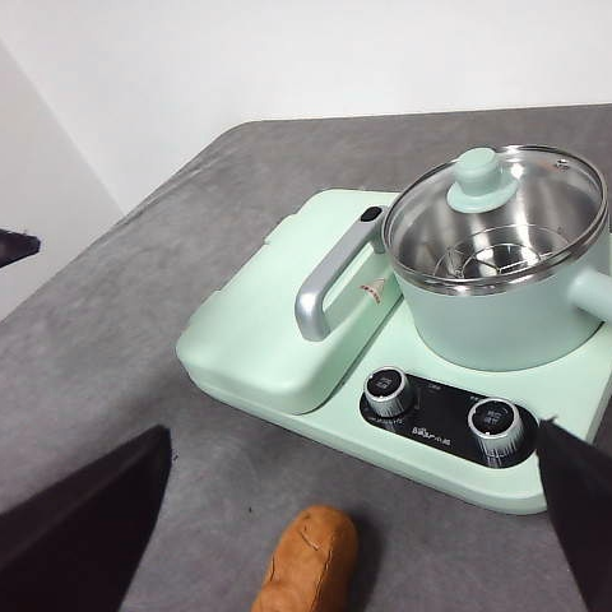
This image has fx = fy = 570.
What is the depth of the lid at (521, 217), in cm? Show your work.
Actual span ≈ 15.4 cm
Edges: (383, 228), (606, 211)
Apparent span = √((606 − 383)² + (228 − 211)²) = 224 px
Distance from the camera = focal length × actual span / apparent span = 570 × 15.4 / 224 = 39.2 cm
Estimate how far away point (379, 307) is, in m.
0.491
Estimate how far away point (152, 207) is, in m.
0.972
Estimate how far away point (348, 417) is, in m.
0.438
